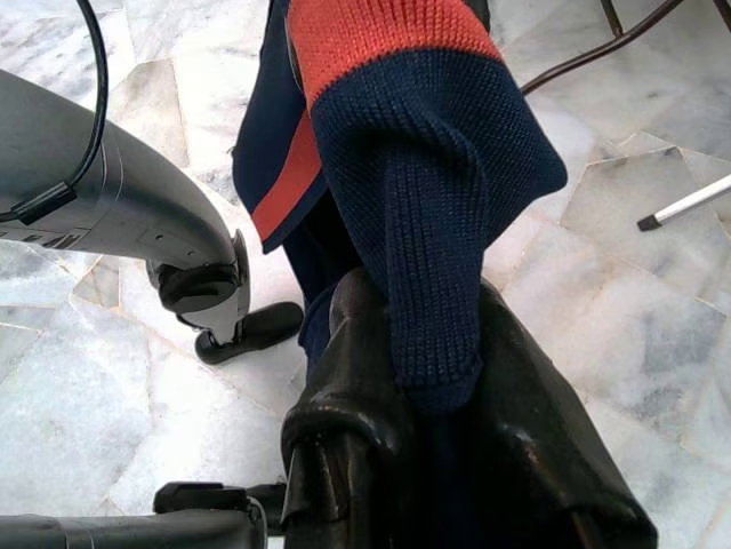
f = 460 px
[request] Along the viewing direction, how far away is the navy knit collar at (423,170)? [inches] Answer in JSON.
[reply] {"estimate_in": 2.4}
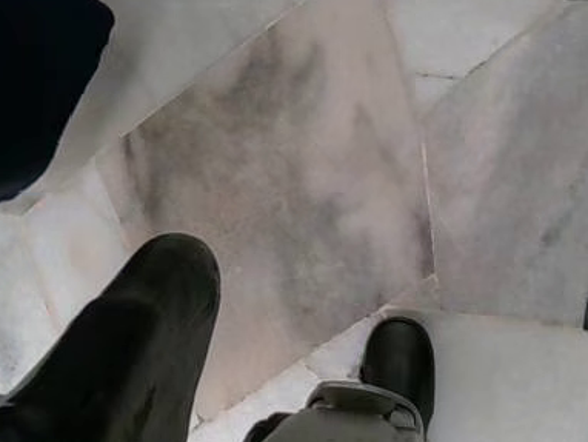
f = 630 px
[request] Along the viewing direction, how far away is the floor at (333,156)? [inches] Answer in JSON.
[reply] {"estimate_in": 25.3}
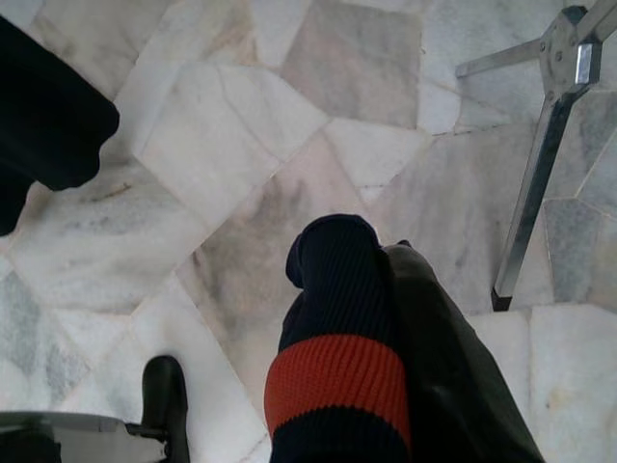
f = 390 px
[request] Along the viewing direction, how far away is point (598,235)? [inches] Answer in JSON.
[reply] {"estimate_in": 24.8}
